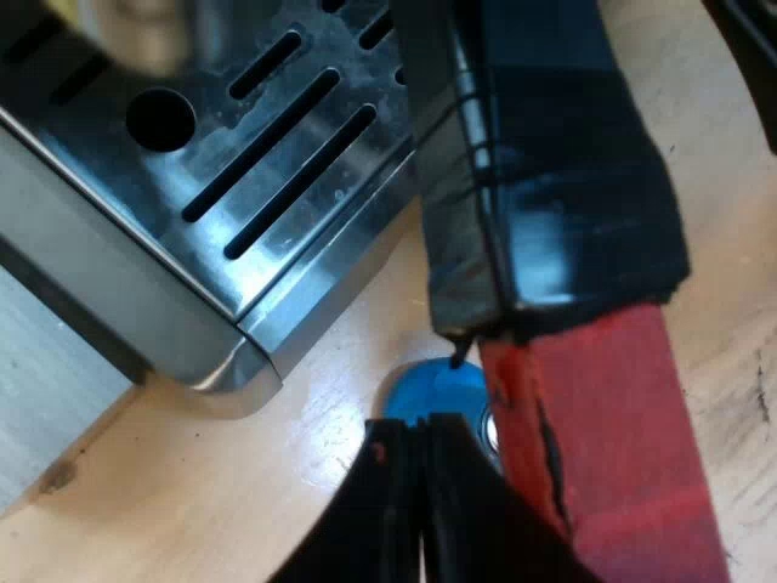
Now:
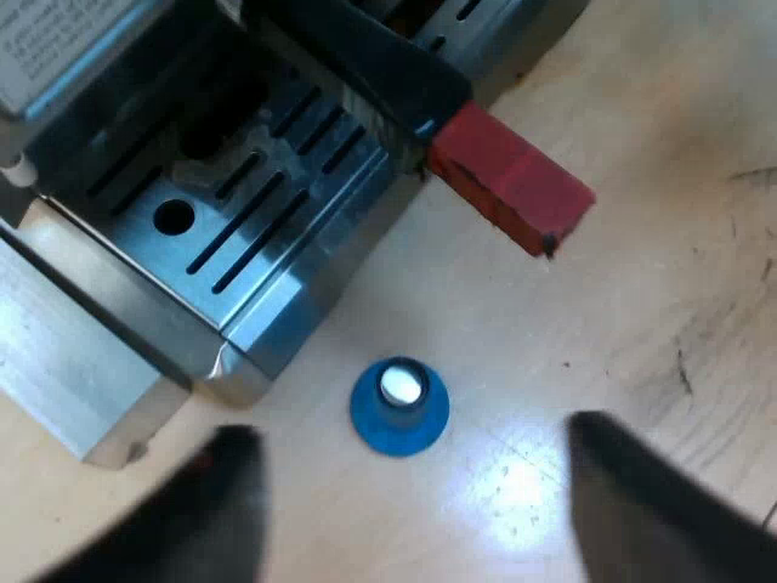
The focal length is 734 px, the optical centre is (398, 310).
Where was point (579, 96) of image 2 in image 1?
[674, 25]
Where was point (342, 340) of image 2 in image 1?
[368, 323]
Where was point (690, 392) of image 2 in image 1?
[767, 420]
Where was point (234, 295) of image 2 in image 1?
[259, 265]
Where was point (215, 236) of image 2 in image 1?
[228, 164]
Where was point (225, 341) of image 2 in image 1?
[242, 337]
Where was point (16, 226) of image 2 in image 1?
out of view
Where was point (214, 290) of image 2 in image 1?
[227, 254]
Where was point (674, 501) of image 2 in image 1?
on the gripper
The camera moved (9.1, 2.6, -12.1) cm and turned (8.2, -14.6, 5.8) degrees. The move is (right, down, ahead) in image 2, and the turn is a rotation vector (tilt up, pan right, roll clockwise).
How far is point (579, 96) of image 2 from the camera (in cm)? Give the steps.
Match in image 1: (674, 25)
Lens distortion: small
With the camera's turn undone = (674, 25) rotated by (-8.2, 14.6, -5.8) degrees = (864, 73)
Shift in x = 864 − 579 = 285 px
Pixels from centre = 864 − 398 = 466 px
Depth = (focal length × move right − pixels from centre × move ahead) / shift = (734 × 9.1 − 466 × (-12.1)) / 285 = (6679.4 − (-5638.6)) / 285 = 12318 / 285 = 43.2 cm
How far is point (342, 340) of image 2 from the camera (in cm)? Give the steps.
Match in image 1: (368, 323)
Lens distortion: small
With the camera's turn undone = (368, 323) rotated by (-8.2, 14.6, -5.8) degrees = (565, 424)
Shift in x = 565 − 342 = 223 px
Pixels from centre = 565 − 398 = 167 px
Depth = (focal length × move right − pixels from centre × move ahead) / shift = (734 × 9.1 − 167 × (-12.1)) / 223 = (6679.4 − (-2020.7)) / 223 = 8700.1 / 223 = 39.0 cm
